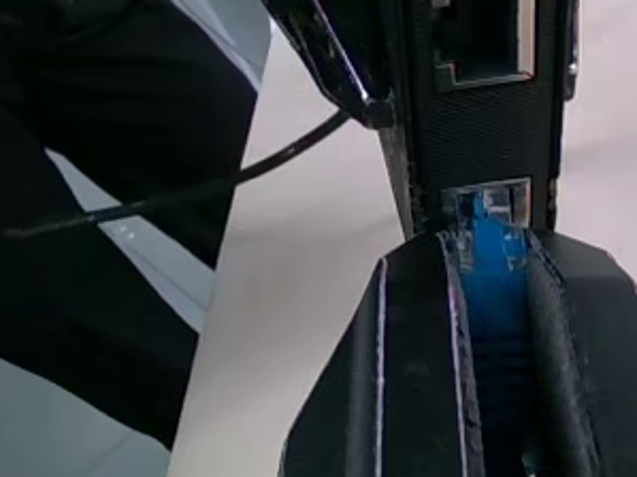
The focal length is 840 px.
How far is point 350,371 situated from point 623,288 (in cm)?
2.6

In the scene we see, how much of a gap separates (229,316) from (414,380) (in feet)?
0.78

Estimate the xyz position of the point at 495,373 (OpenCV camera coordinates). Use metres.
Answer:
(0.017, 0.013, 0.078)

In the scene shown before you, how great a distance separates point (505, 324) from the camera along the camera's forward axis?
0.08 meters

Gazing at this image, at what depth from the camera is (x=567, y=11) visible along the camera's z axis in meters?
0.09

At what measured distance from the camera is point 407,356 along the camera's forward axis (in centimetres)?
6.8

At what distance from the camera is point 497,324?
0.08 metres

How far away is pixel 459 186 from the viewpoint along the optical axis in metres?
0.10

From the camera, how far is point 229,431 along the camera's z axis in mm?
271

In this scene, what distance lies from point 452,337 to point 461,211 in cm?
3.5

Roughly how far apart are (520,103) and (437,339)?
3.8cm

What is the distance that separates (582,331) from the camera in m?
0.07

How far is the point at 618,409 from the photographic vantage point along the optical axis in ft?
0.20

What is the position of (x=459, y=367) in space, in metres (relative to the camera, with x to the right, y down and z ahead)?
(0.011, 0.010, 0.067)
